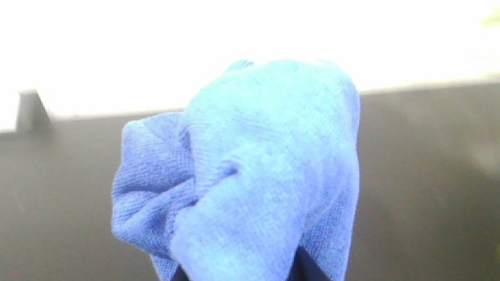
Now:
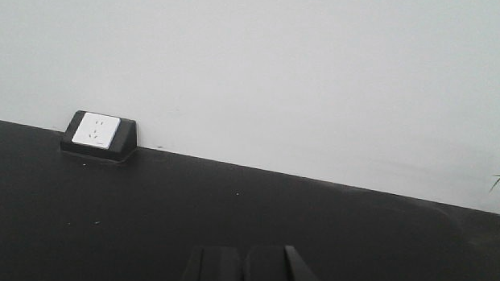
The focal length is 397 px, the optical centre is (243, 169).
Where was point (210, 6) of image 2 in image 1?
out of view
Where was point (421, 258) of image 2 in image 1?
[371, 146]
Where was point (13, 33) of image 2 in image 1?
out of view
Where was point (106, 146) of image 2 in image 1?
[14, 128]
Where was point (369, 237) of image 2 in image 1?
hidden
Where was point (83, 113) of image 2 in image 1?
out of view
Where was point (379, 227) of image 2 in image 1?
hidden
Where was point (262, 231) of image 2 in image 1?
hidden
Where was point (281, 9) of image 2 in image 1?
out of view
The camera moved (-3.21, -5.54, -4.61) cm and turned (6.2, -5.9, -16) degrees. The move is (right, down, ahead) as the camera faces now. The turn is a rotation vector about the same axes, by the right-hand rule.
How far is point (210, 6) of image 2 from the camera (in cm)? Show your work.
Same point in image 1: out of view, so can't triangulate
Depth: about 80.9 cm
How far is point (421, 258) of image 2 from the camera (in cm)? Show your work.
Same point in image 1: (371, 146)
Lens distortion: small
Corrected for the turn = (371, 146) rotated by (-6.2, 5.9, 16) degrees = (413, 232)
Disparity in y = 232 - 258 = -26 px
Pixels from centre = 232 - 169 = 63 px
Depth = (focal length * move down - pixels from centre * move ahead) / disparity = (397 * (-5.54) - 63 * (-4.61)) / (-26) = (-2199.38 - (-290.43)) / (-26) = -1908.95 / (-26) = 73.4 cm
